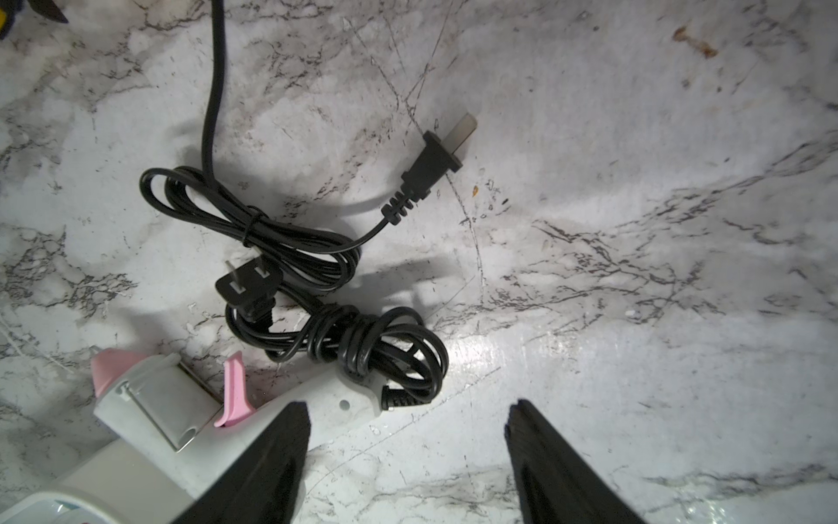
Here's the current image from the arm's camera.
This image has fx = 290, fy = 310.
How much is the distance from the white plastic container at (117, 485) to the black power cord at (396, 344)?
About 18.3 cm
